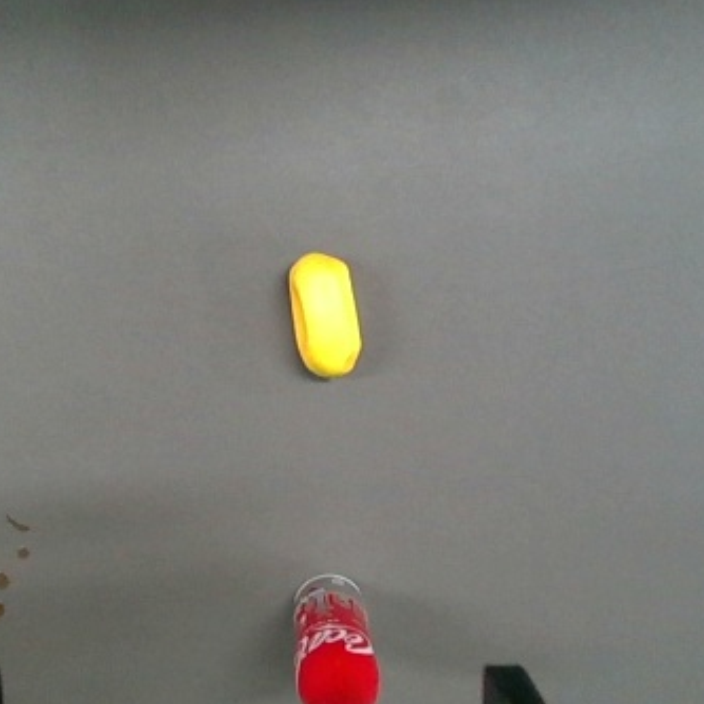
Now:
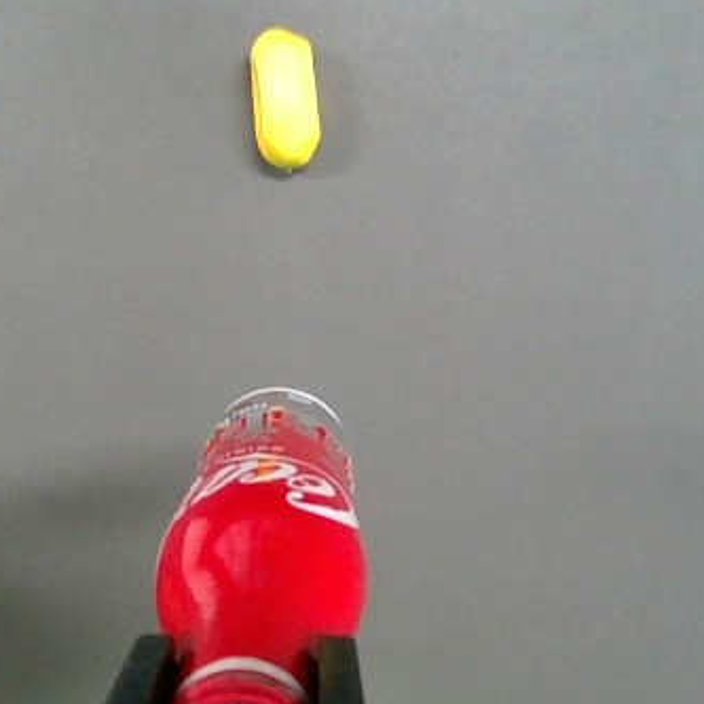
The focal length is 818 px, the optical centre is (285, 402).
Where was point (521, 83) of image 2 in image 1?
[544, 278]
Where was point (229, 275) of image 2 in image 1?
[279, 474]
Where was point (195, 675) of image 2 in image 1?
moved
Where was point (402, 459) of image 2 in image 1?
[457, 633]
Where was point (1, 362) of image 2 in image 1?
[61, 571]
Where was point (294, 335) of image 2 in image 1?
[345, 524]
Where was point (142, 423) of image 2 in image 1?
[202, 618]
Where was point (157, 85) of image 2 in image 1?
[200, 304]
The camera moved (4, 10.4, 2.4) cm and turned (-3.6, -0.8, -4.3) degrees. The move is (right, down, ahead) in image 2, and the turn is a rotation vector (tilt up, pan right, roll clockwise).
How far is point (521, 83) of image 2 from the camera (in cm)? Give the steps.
Same point in image 1: (544, 278)
Lens distortion: small
With the camera's turn undone = (544, 278) rotated by (3.6, 0.8, 4.3) degrees = (570, 245)
Shift in y = 245 − 83 = 162 px
Pixels from centre = 245 − 402 = -157 px
Depth = (focal length × move down − pixels from centre × move ahead) ÷ shift = (818 × 10.4 − (-157) × 2.4) ÷ 162 = (8507.2 − (-376.8)) ÷ 162 = 8884 ÷ 162 = 54.8 cm
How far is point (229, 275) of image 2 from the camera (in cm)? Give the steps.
Same point in image 1: (279, 474)
Lens distortion: small
With the camera's turn undone = (279, 474) rotated by (3.6, 0.8, 4.3) degrees = (287, 422)
Shift in y = 422 − 275 = 147 px
Pixels from centre = 422 − 402 = 20 px
Depth = (focal length × move down − pixels from centre × move ahead) ÷ shift = (818 × 10.4 − 20 × 2.4) ÷ 147 = (8507.2 − 48) ÷ 147 = 8459.2 ÷ 147 = 57.5 cm
